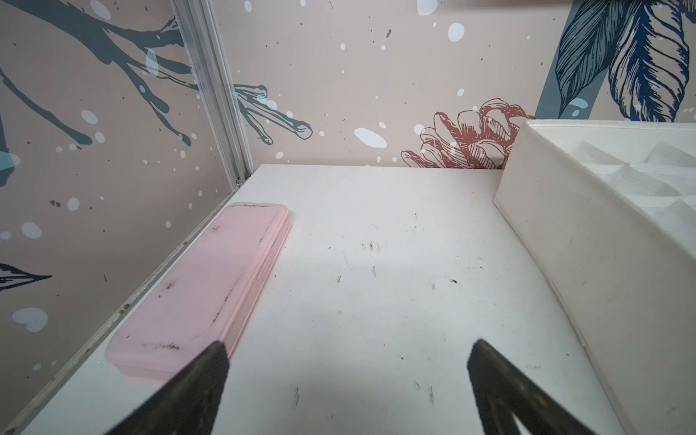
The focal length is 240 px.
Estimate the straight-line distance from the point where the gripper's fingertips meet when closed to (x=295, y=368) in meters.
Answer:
0.129

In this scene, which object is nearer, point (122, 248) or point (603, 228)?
point (603, 228)

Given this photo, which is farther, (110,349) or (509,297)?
(509,297)

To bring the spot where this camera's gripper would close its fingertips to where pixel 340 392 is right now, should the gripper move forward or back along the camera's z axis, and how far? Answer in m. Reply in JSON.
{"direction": "forward", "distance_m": 0.088}

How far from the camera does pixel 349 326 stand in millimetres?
224

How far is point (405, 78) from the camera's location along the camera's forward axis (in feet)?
1.385

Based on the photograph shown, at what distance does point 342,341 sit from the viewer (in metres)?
0.214

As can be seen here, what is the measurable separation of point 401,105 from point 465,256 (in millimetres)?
281

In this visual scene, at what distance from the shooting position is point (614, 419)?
0.536 ft

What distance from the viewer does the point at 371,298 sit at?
0.247 meters

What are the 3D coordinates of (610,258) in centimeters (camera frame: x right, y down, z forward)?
(20.1, 3.3, 18.5)

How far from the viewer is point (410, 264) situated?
0.922 ft

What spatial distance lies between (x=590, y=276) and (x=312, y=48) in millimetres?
456

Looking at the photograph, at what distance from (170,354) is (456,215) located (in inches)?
13.71

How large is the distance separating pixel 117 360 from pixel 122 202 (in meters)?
0.189

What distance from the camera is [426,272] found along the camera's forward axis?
0.885 ft

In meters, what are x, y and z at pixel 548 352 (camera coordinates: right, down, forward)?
(0.164, 0.107, 0.199)

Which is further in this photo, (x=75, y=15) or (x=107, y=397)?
(x=75, y=15)

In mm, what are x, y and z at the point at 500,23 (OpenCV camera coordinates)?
(235, -270, 373)

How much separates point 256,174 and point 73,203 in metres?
0.259

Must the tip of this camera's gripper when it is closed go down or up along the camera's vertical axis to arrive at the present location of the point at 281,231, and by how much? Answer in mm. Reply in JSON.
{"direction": "up", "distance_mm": 28}

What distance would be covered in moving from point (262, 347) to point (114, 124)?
30.3 cm

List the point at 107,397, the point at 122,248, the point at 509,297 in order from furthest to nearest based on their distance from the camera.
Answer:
the point at 122,248 → the point at 509,297 → the point at 107,397

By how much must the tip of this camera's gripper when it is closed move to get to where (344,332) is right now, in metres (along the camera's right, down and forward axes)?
(-0.001, 0.050, 0.125)

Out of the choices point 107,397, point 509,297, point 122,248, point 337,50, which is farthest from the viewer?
point 337,50

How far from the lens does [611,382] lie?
176mm

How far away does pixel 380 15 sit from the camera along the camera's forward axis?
15.05 inches
